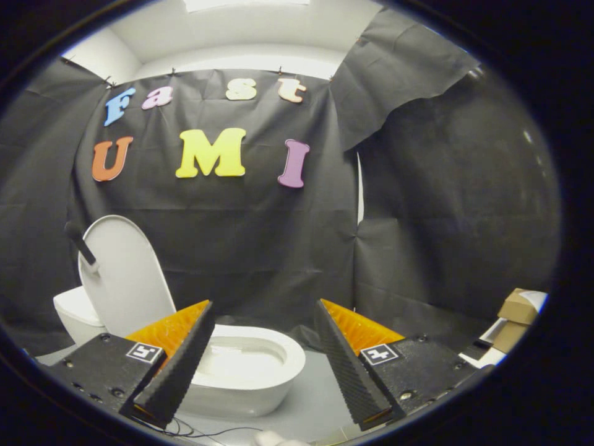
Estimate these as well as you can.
Determine whether pixel (x=357, y=251) or pixel (x=360, y=122) is closer to the camera.
pixel (x=360, y=122)
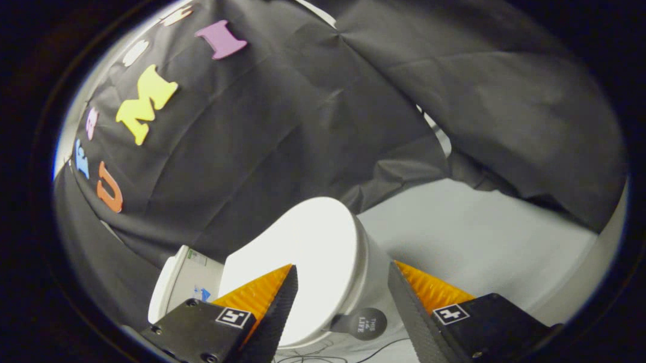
Determine whether pixel (x=308, y=161) or pixel (x=489, y=177) is closer to the camera.
pixel (x=489, y=177)
